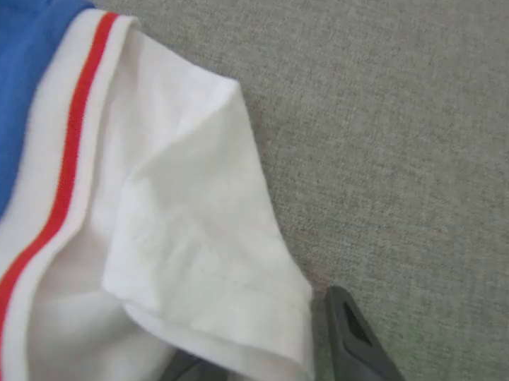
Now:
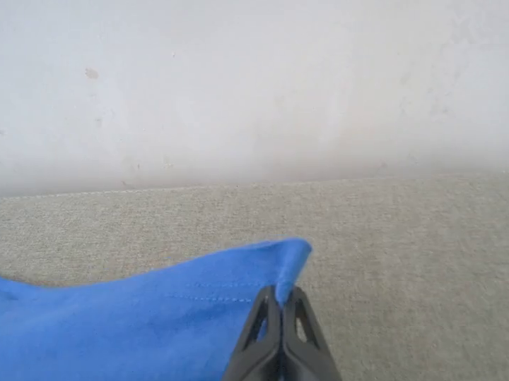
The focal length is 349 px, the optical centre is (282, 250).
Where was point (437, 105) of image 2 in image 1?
out of view
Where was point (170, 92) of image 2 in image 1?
out of view
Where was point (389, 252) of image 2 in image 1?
out of view
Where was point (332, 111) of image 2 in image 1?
out of view
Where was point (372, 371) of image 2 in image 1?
out of view
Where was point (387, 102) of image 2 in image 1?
out of view
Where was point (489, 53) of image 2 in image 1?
out of view
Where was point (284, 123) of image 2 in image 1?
out of view
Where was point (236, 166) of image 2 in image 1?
out of view
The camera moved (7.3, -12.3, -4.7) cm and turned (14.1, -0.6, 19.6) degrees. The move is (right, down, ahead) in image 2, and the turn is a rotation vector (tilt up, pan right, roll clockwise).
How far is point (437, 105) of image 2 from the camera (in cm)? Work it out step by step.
Same point in image 1: out of view, so can't triangulate
Depth by eye ≈ 31.1 cm
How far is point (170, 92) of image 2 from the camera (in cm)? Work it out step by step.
Same point in image 1: out of view, so can't triangulate
Depth by eye ≈ 29.9 cm
